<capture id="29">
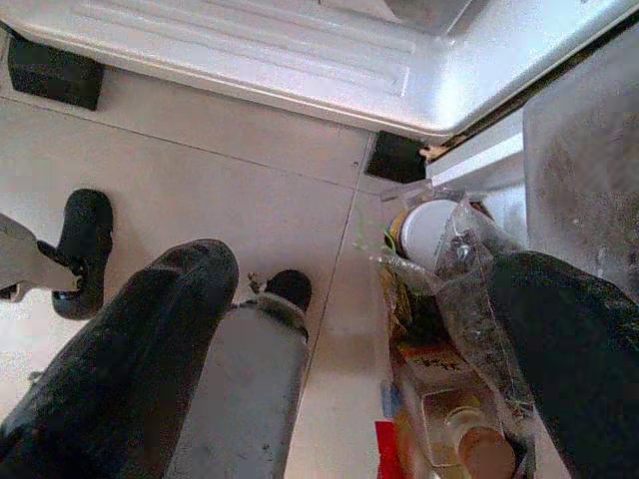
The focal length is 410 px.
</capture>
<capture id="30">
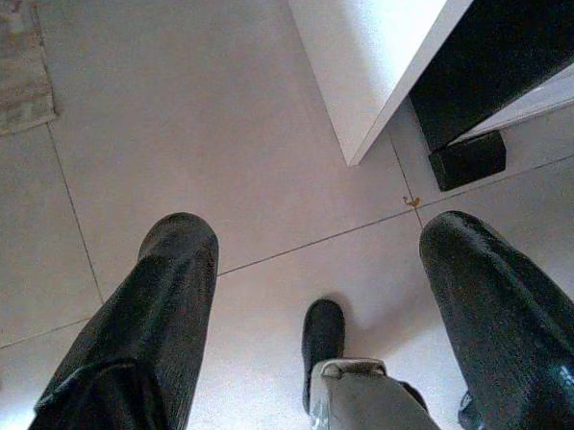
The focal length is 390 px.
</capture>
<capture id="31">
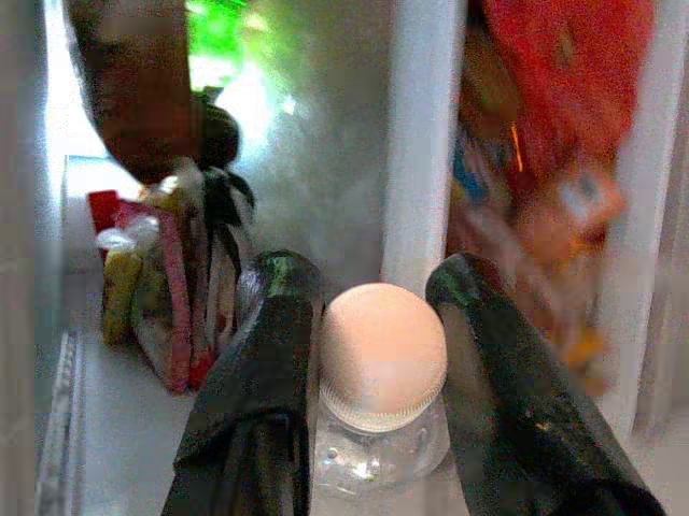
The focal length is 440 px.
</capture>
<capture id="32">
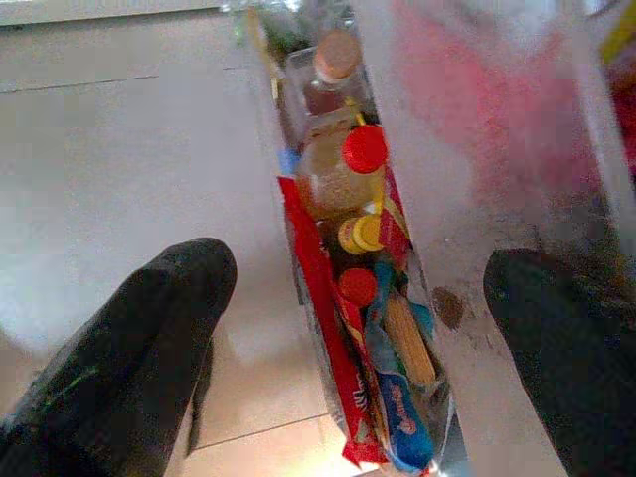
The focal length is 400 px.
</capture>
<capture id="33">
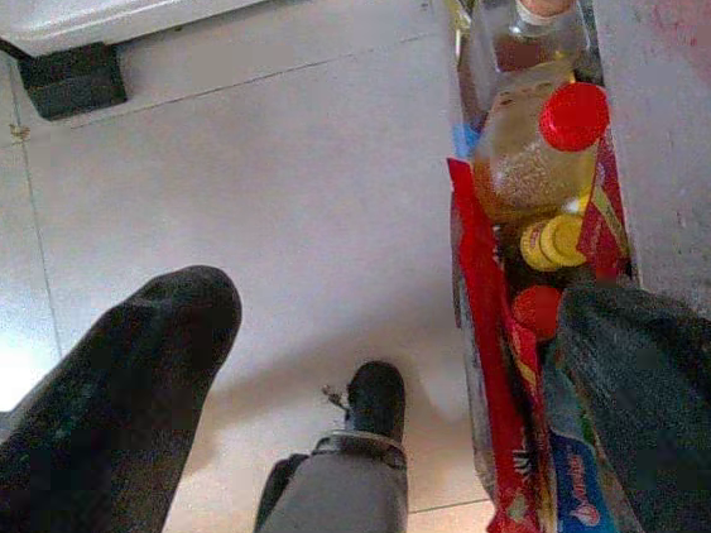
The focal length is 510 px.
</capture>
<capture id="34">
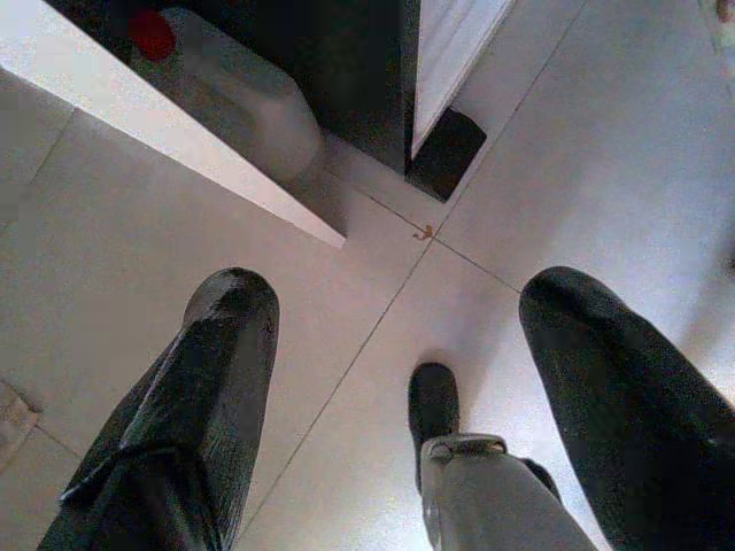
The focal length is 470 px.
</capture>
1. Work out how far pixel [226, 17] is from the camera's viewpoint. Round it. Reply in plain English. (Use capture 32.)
That's 67 centimeters.
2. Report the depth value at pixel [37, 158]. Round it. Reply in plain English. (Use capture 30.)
I'd estimate 70 centimeters.
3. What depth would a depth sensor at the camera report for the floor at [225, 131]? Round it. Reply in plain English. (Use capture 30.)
Approximately 67 centimeters.
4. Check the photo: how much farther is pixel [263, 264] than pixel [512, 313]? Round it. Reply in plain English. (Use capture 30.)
Roughly 59 centimeters farther from the camera.
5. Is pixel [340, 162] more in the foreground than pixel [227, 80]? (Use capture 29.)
Nope.
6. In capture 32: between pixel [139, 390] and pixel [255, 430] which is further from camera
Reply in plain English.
I'd go with pixel [255, 430].
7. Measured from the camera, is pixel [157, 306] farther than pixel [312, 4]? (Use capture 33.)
Nope.
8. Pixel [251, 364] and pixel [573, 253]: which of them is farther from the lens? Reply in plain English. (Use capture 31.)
Pixel [573, 253], by depth.
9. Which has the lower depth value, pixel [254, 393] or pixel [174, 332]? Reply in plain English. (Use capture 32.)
Pixel [174, 332] sits closer.
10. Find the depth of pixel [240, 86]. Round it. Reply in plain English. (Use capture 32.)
67 centimeters, roughly.
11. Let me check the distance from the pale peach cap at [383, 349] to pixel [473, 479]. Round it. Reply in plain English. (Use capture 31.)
Estimated: 3 centimeters.
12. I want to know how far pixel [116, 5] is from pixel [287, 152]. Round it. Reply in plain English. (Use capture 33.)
I'd say 26 centimeters.
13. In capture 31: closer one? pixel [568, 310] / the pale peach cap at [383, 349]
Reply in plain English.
Closer: the pale peach cap at [383, 349]
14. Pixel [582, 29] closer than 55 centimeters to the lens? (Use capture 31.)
Yep.
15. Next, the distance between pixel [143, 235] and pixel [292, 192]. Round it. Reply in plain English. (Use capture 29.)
Around 24 centimeters, point to point.
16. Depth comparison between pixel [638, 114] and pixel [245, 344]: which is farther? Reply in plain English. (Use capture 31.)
Pixel [638, 114] lies farther out.
